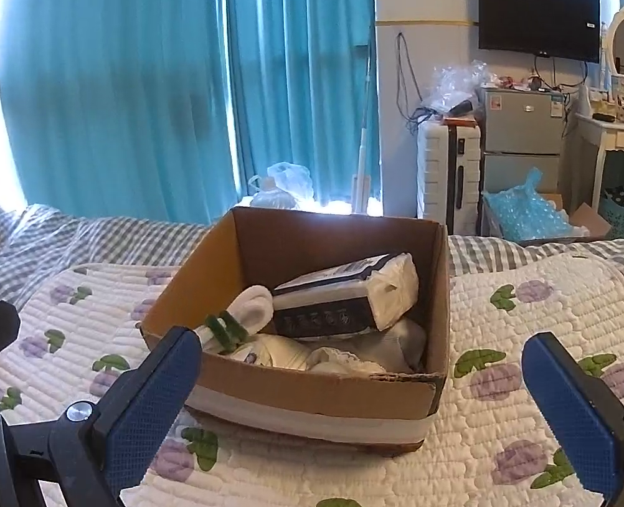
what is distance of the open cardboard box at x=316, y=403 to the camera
25 cm.
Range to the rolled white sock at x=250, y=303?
33 cm.
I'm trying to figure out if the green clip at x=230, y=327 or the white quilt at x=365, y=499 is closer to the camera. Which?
The white quilt.
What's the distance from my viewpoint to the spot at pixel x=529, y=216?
133 cm.
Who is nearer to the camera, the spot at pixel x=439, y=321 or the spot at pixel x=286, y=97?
The spot at pixel x=439, y=321.
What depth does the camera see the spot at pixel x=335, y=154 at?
228 cm.
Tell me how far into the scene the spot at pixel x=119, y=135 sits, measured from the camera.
140 cm.
